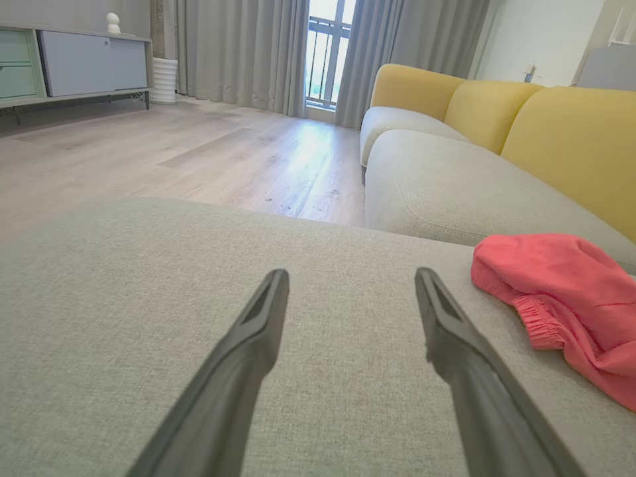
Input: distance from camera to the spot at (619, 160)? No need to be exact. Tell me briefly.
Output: Maybe 0.8 m.
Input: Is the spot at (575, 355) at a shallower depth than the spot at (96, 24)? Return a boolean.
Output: True
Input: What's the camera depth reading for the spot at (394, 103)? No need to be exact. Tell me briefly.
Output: Roughly 2.6 m from the viewpoint.
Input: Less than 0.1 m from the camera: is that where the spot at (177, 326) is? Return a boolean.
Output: False
